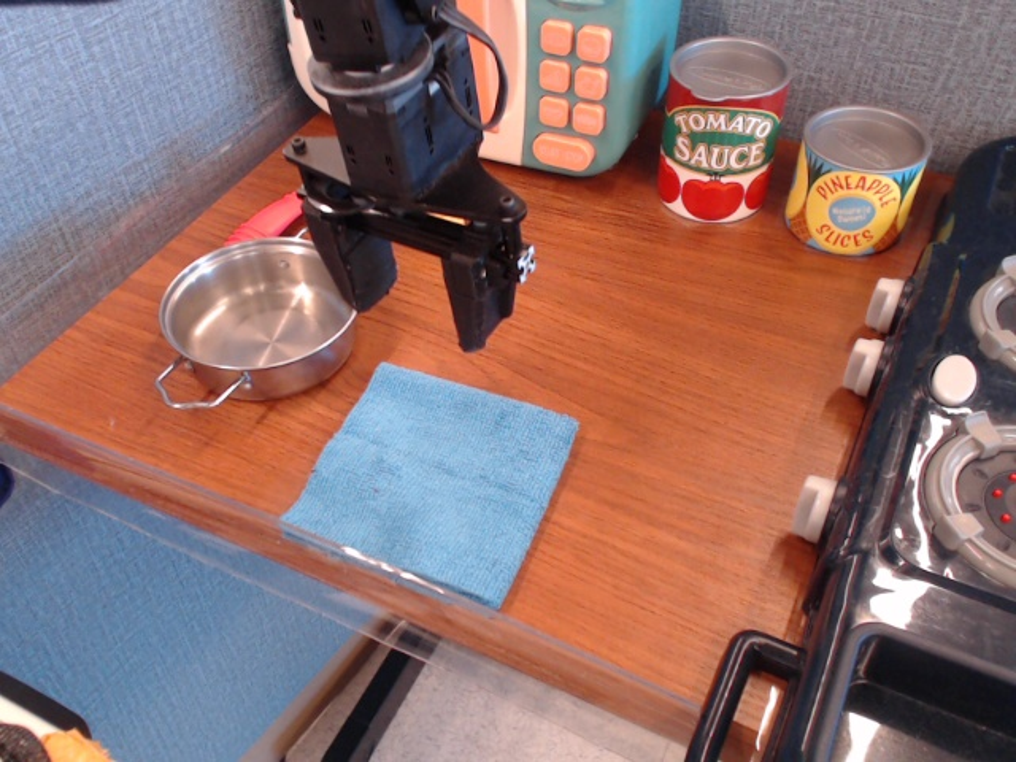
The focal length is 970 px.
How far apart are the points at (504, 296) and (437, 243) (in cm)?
3.7
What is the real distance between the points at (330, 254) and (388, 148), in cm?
6.8
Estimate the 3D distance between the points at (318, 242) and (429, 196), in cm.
6.1
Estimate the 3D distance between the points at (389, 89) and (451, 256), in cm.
6.2
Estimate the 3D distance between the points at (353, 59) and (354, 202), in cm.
7.4
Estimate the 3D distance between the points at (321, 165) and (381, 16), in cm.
7.8
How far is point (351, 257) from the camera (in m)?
0.37
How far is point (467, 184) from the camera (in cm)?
32.7
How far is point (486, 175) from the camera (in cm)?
33.0
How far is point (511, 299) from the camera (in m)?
0.36
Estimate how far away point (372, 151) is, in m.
0.32
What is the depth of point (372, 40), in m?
0.29
